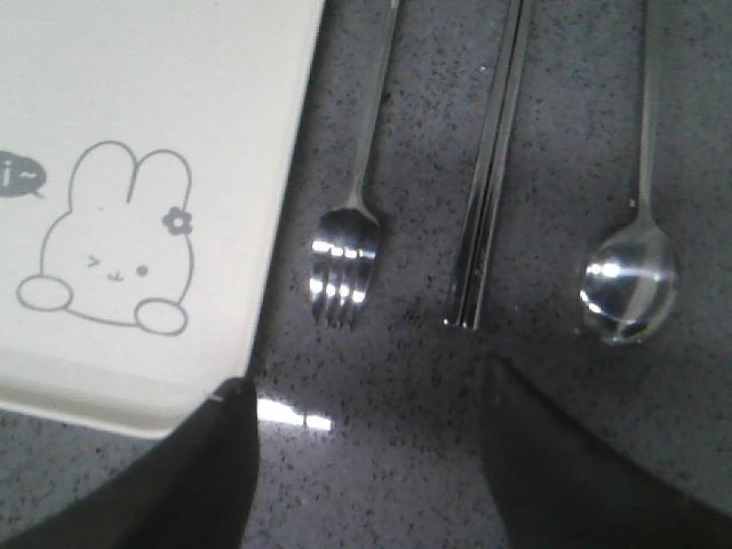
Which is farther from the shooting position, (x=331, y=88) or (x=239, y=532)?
(x=331, y=88)

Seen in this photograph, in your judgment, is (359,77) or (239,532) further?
(359,77)

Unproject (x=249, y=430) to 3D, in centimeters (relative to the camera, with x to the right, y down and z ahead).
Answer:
(-2.1, 3.2, 10.8)

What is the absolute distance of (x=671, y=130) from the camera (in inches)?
9.08

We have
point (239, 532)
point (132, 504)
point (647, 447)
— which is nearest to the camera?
point (132, 504)

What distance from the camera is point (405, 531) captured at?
21.8cm

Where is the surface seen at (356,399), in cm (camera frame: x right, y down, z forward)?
(-0.2, 5.5, 22.2)

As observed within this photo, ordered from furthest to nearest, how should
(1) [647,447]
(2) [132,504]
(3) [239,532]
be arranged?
(1) [647,447]
(3) [239,532]
(2) [132,504]

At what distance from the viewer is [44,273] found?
0.736 ft

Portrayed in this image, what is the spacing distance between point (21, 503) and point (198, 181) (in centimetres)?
14.2

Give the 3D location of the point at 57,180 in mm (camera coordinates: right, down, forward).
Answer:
(-122, -32, 227)

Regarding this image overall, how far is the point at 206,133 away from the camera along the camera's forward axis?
0.750ft

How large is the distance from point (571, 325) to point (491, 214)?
5.4 cm

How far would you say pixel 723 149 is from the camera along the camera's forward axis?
0.230 m

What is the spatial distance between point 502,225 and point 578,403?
7.5cm

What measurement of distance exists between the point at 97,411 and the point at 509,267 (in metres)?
0.168

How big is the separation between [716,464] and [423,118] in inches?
7.01

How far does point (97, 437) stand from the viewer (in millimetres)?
221

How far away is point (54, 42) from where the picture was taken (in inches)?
9.14

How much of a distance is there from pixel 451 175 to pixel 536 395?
14.1cm

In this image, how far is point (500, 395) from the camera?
0.102 m

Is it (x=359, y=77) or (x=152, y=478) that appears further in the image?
(x=359, y=77)

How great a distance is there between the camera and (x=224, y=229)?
225 millimetres
